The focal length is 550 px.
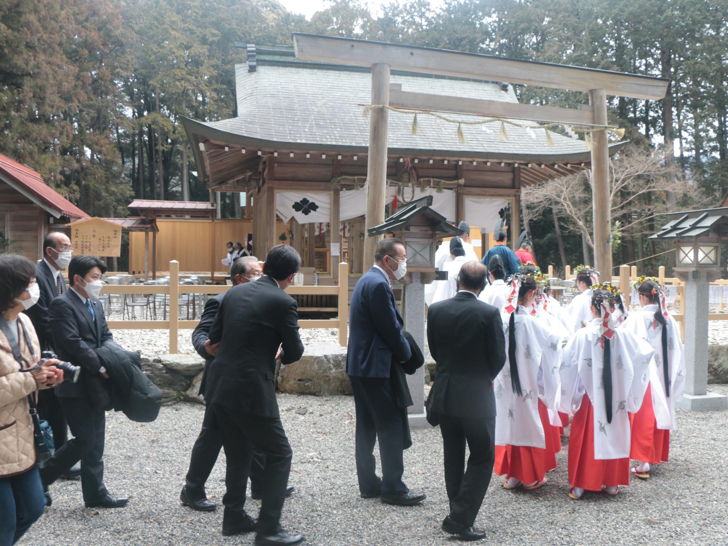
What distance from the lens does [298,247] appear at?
13404 mm

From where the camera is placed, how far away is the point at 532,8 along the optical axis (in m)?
28.5

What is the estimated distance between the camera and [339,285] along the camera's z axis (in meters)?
6.16

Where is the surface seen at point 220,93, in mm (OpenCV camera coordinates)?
(-7073, -8890, 27484)

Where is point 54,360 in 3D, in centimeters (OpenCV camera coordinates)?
(-125, 35, 227)

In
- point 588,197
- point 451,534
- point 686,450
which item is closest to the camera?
point 451,534

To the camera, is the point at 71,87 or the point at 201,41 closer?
the point at 71,87

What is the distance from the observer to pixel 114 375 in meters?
3.18

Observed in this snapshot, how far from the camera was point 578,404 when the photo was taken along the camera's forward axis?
3.67 metres

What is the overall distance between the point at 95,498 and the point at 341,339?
3.36m

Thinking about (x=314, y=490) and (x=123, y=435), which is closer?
(x=314, y=490)

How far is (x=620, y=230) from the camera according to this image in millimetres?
22753

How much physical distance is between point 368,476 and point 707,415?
13.5ft

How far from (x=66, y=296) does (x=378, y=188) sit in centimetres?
342

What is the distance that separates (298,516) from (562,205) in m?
22.5

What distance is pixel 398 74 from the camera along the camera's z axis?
14716mm

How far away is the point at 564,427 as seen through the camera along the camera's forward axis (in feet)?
17.4

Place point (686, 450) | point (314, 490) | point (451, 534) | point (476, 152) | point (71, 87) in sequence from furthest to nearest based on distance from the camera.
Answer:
point (71, 87) → point (476, 152) → point (686, 450) → point (314, 490) → point (451, 534)

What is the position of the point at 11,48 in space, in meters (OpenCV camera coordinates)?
(-10.21, -6.52, 16.28)

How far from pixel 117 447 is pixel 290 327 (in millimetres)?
2723

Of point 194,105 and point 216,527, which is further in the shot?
point 194,105

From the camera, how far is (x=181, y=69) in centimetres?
2542

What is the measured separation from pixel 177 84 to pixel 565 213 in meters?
18.2
